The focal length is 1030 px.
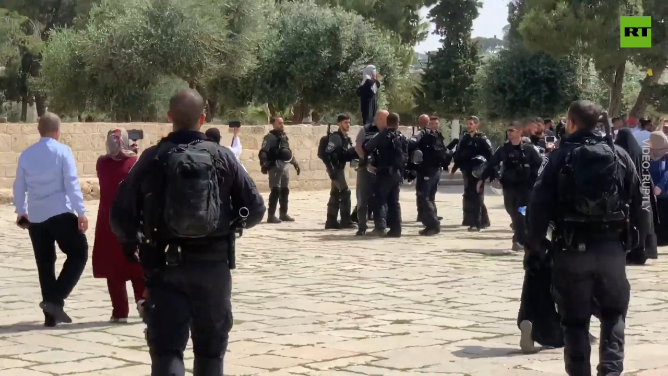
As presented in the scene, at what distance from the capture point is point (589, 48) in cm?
3303

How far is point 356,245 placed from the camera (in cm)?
1408

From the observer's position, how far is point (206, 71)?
32688 mm

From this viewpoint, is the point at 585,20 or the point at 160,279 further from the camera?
the point at 585,20

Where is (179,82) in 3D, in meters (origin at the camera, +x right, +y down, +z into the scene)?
(-5.01, -3.43, 33.59)

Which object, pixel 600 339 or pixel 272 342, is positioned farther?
pixel 272 342

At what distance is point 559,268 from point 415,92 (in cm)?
5211

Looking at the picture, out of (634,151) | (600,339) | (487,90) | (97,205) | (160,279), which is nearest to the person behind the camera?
(160,279)

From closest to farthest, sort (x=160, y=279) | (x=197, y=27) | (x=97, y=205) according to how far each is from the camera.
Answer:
1. (x=160, y=279)
2. (x=97, y=205)
3. (x=197, y=27)

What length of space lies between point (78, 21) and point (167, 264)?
47346mm

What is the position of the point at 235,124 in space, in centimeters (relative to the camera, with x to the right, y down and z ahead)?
(-164, -106, 1727)

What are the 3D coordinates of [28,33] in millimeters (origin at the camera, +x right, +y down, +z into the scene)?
(-15834, -8005, 53719)

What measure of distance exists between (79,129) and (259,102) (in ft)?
51.3

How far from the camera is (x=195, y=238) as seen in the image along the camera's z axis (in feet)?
15.6

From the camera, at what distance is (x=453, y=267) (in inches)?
463

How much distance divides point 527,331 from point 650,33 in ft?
87.0

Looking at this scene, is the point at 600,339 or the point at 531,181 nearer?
the point at 600,339

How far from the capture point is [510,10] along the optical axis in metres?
60.0

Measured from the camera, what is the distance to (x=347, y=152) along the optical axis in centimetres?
1567

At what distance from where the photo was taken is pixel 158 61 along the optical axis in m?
31.7

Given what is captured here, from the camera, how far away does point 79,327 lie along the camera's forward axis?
8125 millimetres

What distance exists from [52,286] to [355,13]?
33954mm

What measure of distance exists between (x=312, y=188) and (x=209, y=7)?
398 inches
